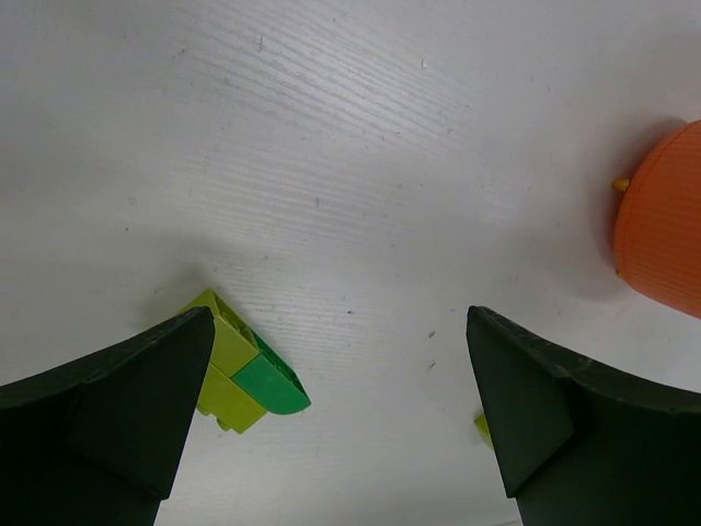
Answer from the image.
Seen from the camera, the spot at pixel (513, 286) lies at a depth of 32.1 centimeters.
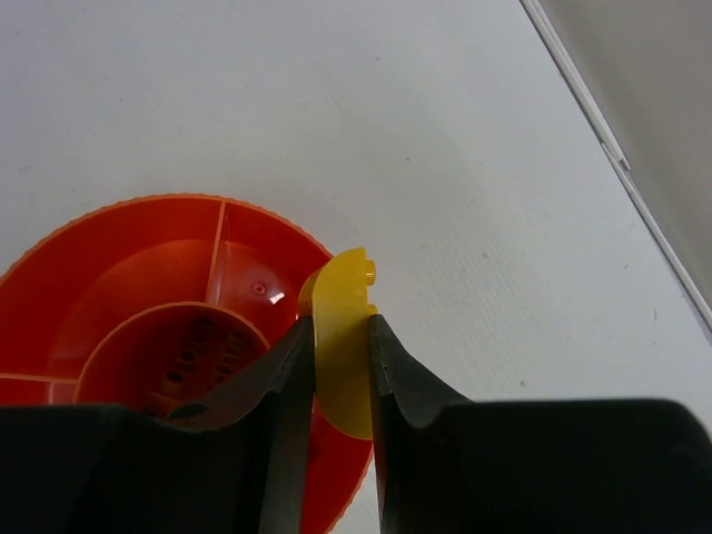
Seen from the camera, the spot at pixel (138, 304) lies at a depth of 20.3 centimeters.
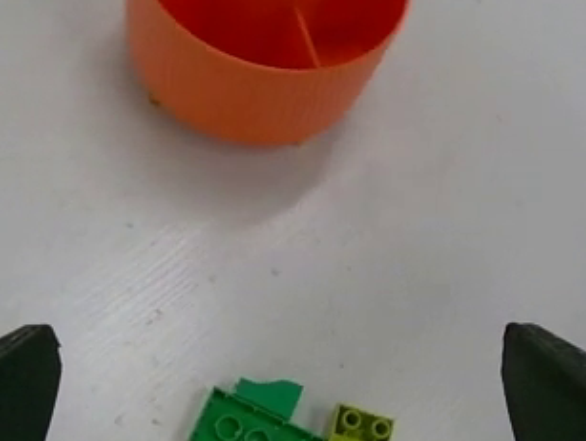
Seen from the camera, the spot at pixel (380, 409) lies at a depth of 39.8 centimeters.
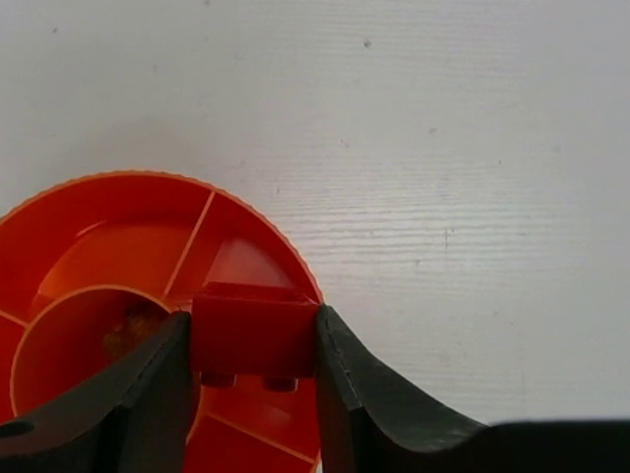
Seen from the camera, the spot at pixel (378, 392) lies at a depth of 8.9 centimeters.
